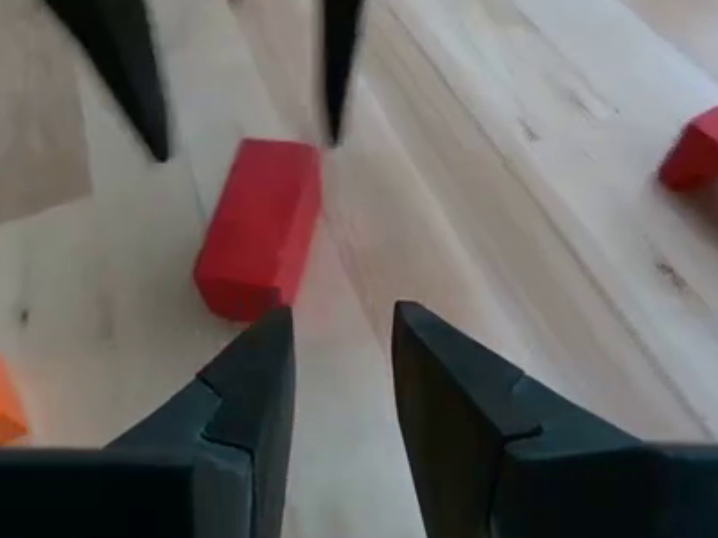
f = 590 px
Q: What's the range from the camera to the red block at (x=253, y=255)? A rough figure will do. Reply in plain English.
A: The camera is separated from the red block at (x=253, y=255) by 7 in.
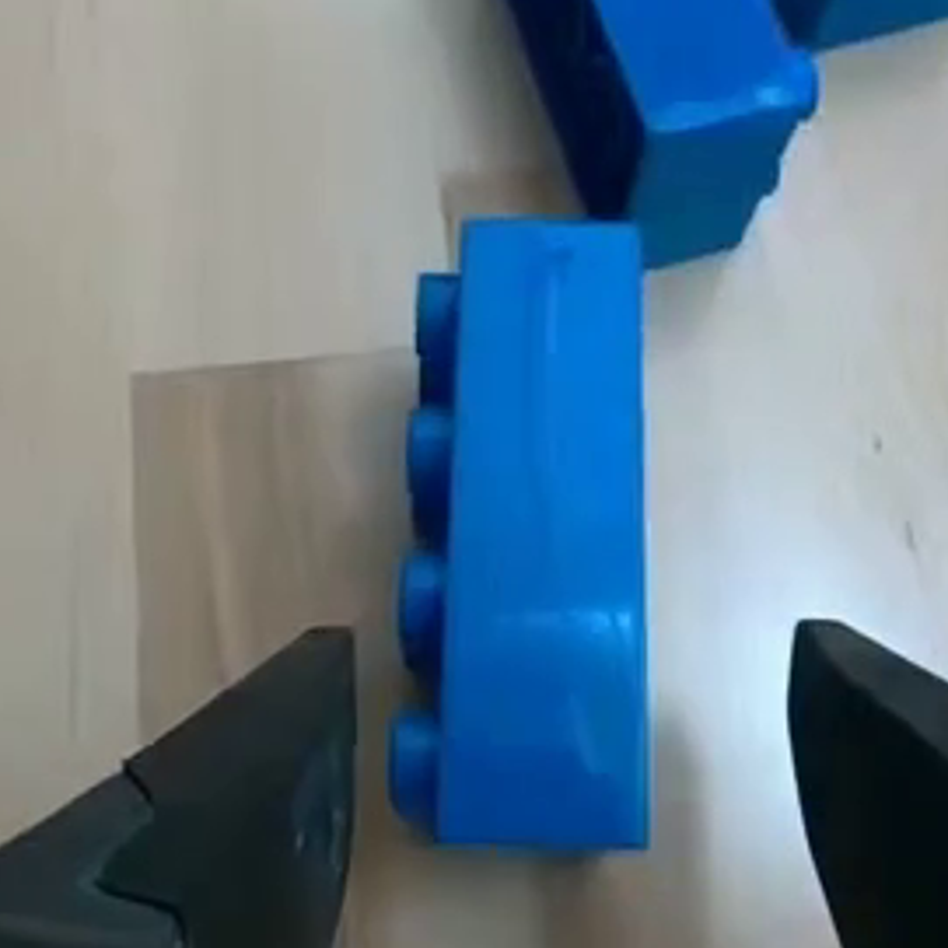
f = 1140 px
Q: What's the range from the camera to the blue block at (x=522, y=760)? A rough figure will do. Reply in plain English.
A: The camera is separated from the blue block at (x=522, y=760) by 4 in.
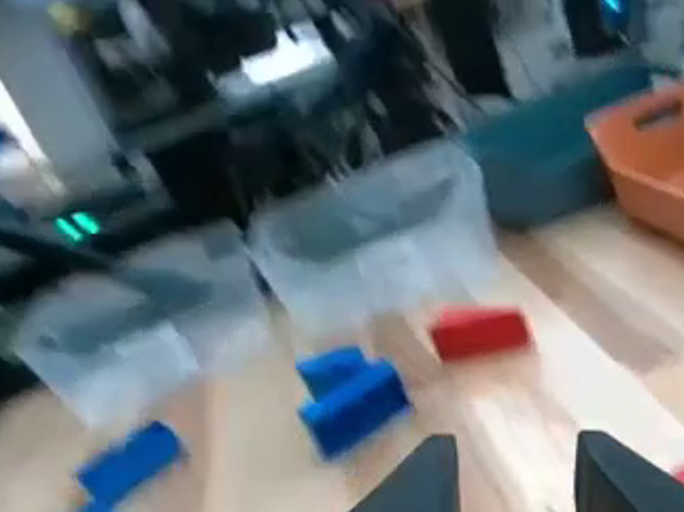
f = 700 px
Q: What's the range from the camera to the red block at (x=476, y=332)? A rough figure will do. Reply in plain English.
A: The camera is separated from the red block at (x=476, y=332) by 18 in.
